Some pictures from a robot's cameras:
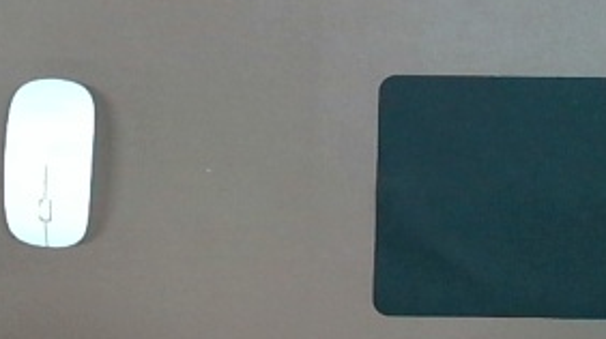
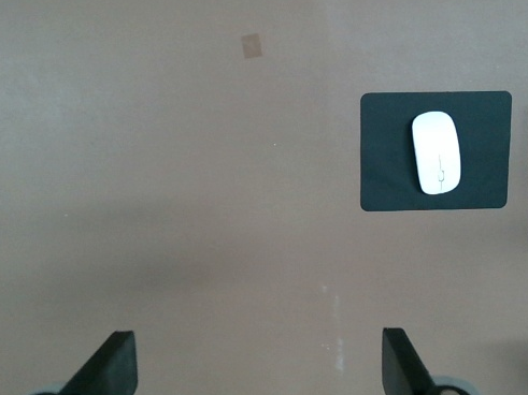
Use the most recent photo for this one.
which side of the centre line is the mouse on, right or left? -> right
